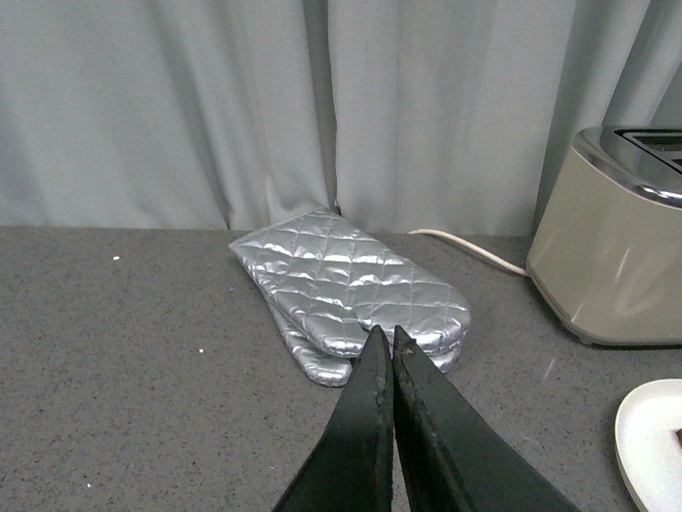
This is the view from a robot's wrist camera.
> the depth at the spot at pixel (x=102, y=201), in mm?
568 mm
> Is the spot at pixel (x=518, y=216) set back farther from the camera than the spot at pixel (x=499, y=370)? Write 1 for yes and 0 for no.
1
> Find the distance between the spot at pixel (x=373, y=288) and the camera. (Unit: mm)
445 mm
> Can you tell how far the spot at pixel (x=368, y=116) is from the camera, in mm?
483 mm
